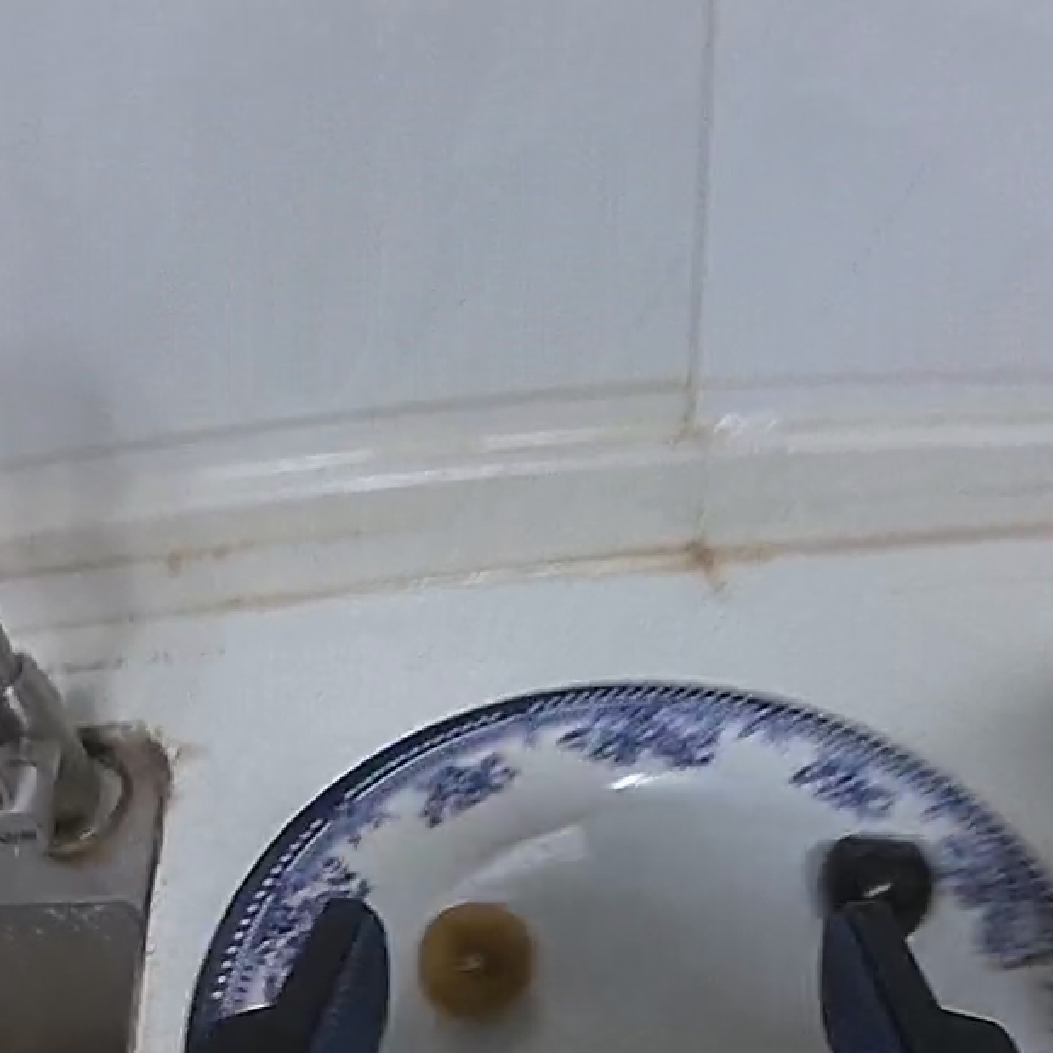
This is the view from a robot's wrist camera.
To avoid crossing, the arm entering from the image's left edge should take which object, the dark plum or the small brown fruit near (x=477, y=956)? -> The small brown fruit.
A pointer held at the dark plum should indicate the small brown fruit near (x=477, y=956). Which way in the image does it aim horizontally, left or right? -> Left.
